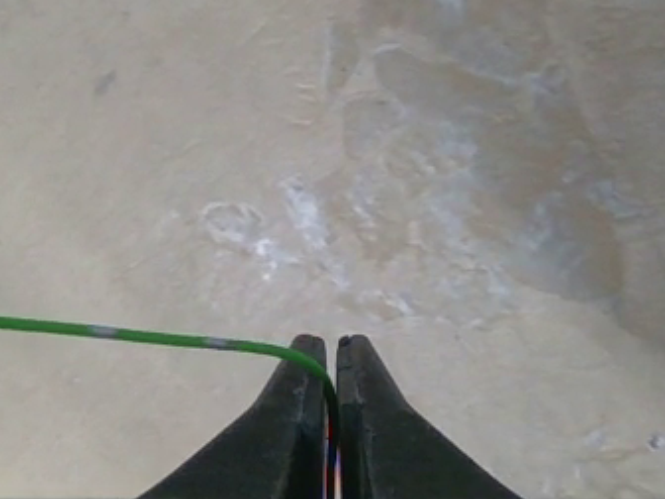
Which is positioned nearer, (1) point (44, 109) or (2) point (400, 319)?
(2) point (400, 319)

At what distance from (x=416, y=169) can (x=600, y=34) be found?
53 millimetres

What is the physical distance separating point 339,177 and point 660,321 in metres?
0.087

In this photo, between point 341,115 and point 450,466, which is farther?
point 341,115

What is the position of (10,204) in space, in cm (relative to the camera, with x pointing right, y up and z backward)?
(-10.4, 1.4, -27.9)

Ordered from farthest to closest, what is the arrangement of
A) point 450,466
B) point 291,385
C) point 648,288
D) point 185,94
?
1. point 185,94
2. point 648,288
3. point 291,385
4. point 450,466

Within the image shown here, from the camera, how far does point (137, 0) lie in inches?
9.95

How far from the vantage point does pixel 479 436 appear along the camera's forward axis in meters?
0.210

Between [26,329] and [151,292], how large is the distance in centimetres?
5.2

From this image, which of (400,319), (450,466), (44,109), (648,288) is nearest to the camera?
(450,466)

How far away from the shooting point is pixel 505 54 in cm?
20.4

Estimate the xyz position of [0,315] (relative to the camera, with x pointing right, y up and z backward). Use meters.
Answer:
(-0.109, -0.022, -0.282)

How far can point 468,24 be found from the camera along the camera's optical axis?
20.8cm

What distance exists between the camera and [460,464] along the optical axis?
3.50 inches

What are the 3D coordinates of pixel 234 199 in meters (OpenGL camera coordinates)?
(-0.027, 0.014, -0.240)

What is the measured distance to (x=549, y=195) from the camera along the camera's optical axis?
0.201 m

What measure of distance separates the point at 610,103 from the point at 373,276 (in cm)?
7.1

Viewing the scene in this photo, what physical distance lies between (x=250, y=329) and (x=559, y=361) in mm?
85

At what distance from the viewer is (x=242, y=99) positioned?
23.8 cm

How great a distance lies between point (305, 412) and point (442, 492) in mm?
27

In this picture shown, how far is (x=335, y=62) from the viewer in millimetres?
225

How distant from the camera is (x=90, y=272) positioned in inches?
10.41

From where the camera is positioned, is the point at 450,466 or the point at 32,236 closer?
the point at 450,466
